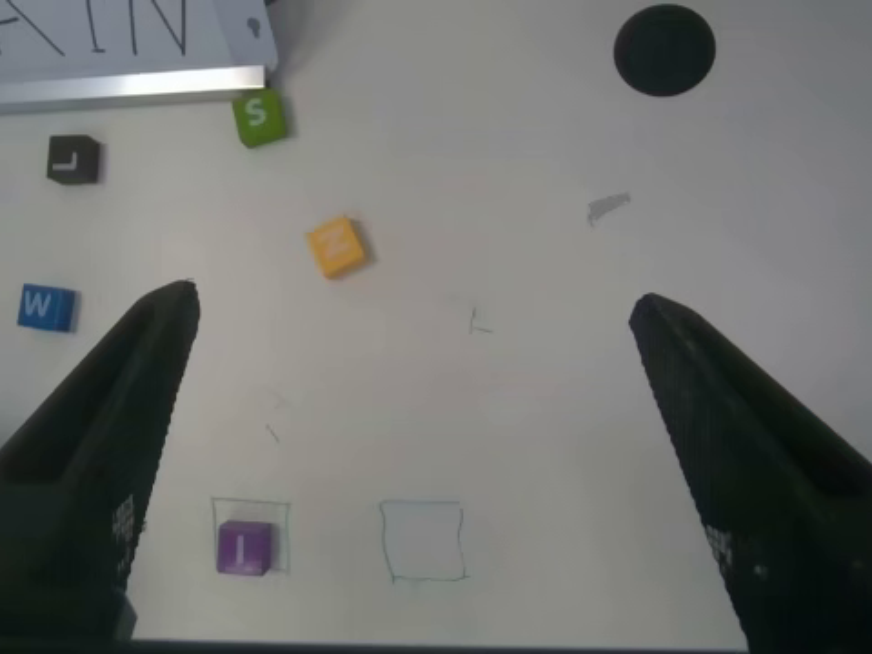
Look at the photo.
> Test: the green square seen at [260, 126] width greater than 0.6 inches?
Yes
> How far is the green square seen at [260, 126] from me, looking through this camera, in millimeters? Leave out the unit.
379
